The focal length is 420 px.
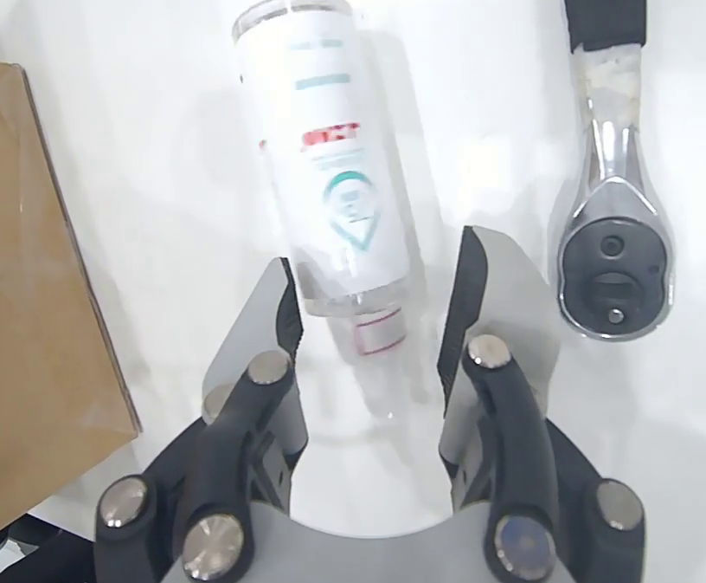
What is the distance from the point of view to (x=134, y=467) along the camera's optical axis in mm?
306

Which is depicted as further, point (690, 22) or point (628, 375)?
point (628, 375)

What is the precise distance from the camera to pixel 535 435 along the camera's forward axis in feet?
0.235

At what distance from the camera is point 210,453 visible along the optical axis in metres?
0.075

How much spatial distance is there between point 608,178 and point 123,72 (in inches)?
8.64

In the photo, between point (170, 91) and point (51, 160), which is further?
point (51, 160)

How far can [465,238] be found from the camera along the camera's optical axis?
0.114 m

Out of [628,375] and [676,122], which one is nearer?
[676,122]

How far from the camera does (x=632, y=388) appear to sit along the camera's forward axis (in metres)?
0.137

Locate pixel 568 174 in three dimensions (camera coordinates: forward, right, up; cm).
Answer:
(12.4, 6.8, 3.5)

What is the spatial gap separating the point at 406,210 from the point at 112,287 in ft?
0.638

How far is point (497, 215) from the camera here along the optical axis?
0.457 feet

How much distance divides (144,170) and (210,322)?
0.279 ft

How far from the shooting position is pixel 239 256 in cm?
20.3

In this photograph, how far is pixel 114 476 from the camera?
1.068 feet

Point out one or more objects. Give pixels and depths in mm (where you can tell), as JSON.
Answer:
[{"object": "white bottle", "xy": [328, 167]}, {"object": "ratchet", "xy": [604, 47], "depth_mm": 93}]

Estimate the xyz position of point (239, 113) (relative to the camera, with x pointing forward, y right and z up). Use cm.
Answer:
(17.6, -5.0, 7.4)

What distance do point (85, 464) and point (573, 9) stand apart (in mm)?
332
